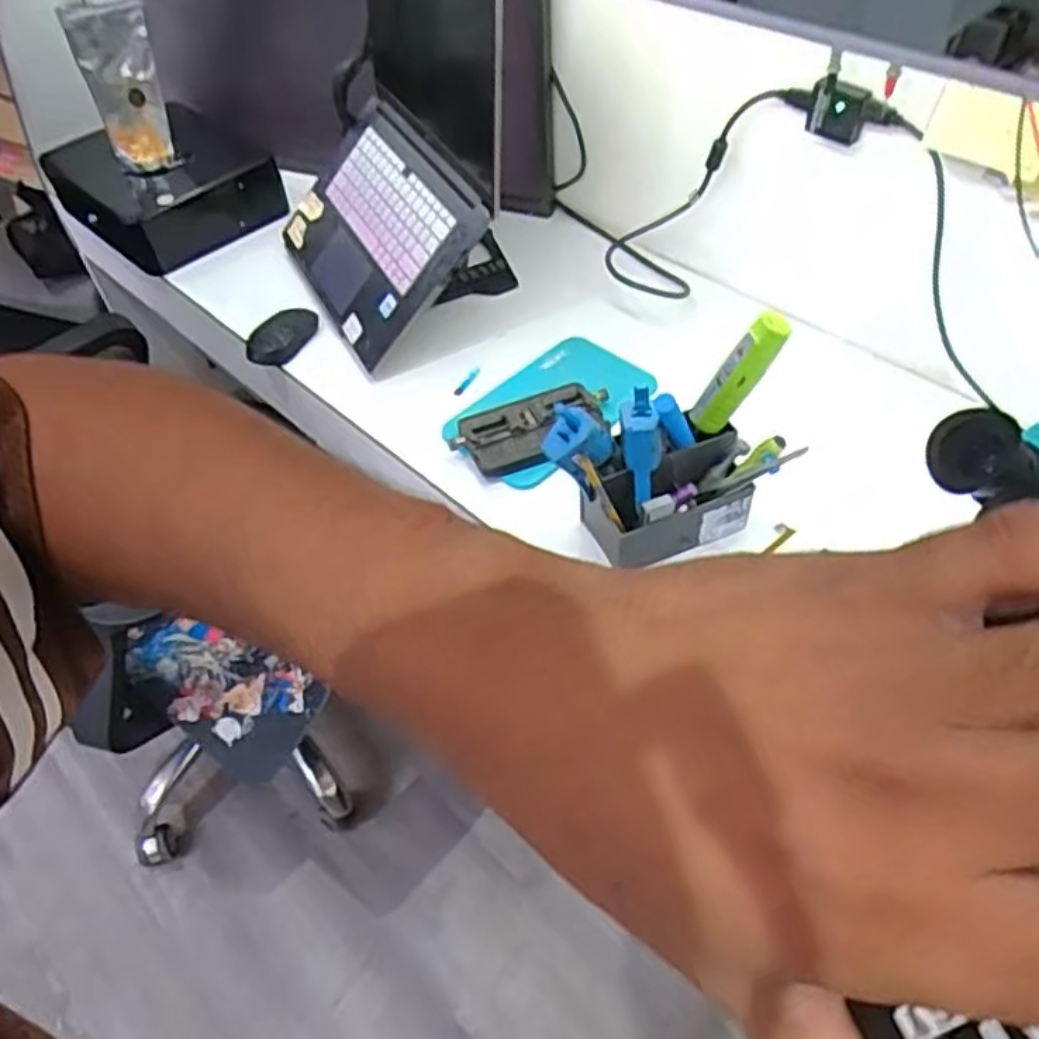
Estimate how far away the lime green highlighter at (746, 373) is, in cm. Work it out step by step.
Opposite edges: (782, 315), (696, 433)
True span ≈ 12.8 cm
Span in the image = √((782 - 696)² + (433 - 315)²) = 146 px
Focal length ≈ 830 px
Depth = focal length × true span / span in the image = 830 × 12.8 / 146 = 72.8 cm
